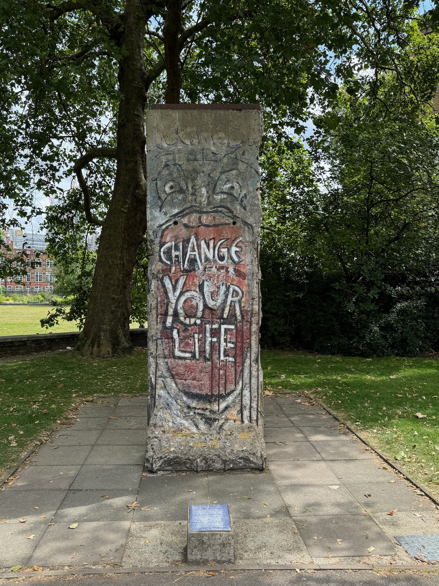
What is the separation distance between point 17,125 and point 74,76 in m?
2.48

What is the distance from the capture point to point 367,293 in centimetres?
1415

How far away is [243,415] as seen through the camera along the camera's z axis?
17.7 ft

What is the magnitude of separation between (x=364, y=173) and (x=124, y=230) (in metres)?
6.24

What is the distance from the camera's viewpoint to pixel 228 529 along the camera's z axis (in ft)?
12.4

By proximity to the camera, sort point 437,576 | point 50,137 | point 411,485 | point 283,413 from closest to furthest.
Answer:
point 437,576, point 411,485, point 283,413, point 50,137

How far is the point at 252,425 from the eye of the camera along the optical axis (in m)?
5.39

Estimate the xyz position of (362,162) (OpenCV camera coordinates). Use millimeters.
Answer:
(3516, -3200, 12780)

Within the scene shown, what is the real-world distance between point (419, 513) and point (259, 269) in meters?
2.69

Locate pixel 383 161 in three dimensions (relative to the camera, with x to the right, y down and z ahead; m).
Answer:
(4.00, -3.19, 12.68)

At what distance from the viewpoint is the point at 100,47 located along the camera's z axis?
12.4 m

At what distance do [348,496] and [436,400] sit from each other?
4437mm

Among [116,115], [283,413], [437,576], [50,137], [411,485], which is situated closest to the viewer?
[437,576]

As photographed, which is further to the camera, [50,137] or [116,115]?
[116,115]

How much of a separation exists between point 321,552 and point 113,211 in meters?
10.6

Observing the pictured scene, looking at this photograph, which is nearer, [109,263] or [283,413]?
[283,413]

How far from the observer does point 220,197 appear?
5.36m

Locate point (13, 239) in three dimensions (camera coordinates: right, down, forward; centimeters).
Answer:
(-836, -216, 2086)

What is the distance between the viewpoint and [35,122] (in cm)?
1168

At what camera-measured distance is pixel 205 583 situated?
351 centimetres

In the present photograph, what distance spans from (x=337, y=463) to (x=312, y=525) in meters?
1.59

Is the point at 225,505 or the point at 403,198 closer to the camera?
the point at 225,505

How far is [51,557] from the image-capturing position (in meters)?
3.78
